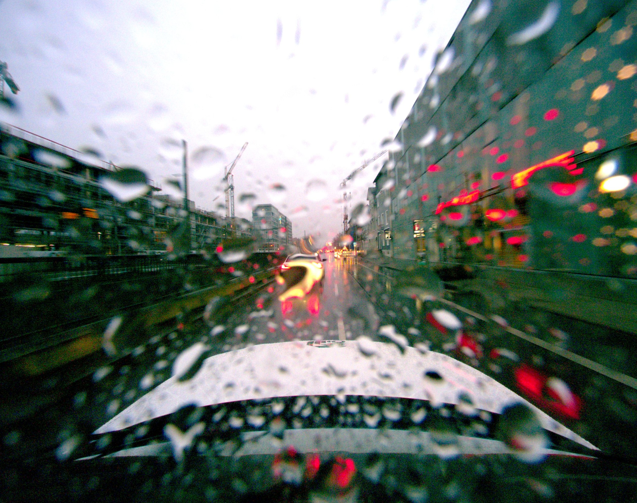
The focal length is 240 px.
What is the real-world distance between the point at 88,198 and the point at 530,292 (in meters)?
65.2

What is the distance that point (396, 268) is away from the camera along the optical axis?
760 inches

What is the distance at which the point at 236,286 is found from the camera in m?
8.18

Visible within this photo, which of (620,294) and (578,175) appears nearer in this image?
(620,294)

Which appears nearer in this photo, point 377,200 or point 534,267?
point 534,267

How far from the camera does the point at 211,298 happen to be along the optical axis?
21.3 feet

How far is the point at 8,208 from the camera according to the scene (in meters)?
34.3

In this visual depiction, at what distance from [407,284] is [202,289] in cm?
807

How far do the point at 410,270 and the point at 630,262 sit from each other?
32.5 feet

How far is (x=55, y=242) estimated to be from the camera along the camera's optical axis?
38.5m

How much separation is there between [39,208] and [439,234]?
62069 millimetres

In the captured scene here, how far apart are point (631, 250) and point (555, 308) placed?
74.4 ft

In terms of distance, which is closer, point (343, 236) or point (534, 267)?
point (534, 267)

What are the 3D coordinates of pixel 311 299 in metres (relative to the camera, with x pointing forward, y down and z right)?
(9.61, 1.94, -0.47)

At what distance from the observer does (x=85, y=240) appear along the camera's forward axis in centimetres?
4496

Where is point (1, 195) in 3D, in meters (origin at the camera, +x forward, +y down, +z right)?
(37.77, -8.57, -50.94)

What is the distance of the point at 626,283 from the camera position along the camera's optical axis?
790cm

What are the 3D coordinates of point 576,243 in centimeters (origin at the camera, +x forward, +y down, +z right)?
(970, -25, 1032)

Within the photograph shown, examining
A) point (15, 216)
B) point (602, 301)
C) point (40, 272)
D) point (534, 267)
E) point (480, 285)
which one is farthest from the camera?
point (15, 216)

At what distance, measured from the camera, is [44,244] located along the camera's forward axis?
122ft

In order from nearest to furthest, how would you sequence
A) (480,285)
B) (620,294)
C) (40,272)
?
(40,272) → (620,294) → (480,285)

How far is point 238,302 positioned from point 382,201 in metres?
41.8

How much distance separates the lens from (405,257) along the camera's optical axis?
3209 centimetres
